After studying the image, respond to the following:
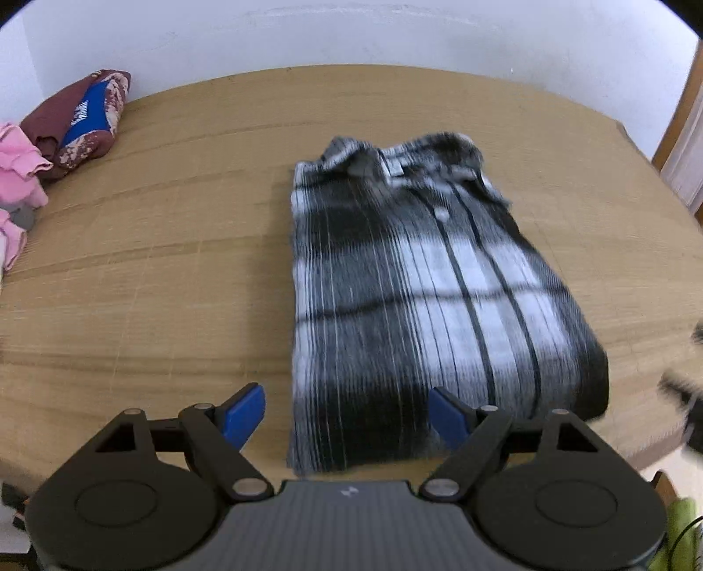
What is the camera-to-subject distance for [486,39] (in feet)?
1.728

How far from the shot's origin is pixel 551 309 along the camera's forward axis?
0.641ft

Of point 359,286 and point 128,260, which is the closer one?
point 359,286

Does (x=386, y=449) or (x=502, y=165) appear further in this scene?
(x=502, y=165)

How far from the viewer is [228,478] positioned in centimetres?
6.1

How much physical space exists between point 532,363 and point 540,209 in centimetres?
28.5

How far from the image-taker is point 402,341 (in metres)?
0.184

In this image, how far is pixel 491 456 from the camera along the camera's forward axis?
0.228 feet

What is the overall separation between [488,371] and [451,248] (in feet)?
0.310

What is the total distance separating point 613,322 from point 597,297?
0.034 m

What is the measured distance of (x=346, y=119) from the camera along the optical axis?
46.0cm

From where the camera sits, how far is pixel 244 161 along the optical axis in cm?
39.6

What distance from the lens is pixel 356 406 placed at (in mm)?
173

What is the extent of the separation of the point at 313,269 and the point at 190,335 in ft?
0.421

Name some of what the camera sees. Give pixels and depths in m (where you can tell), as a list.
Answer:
- black-and-white plaid shirt (422, 290): 0.202 m
- maroon garment (77, 125)
- round wooden table (154, 272): 0.297 m

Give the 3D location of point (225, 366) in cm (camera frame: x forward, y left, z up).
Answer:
(24.9, 10.1, -4.6)

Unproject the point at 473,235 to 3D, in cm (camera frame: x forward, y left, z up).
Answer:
(23.5, -9.1, 5.5)
